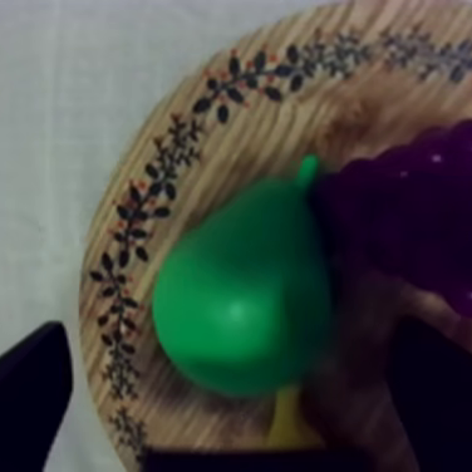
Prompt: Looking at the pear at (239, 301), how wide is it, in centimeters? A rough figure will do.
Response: 7

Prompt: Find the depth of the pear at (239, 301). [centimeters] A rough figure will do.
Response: 16

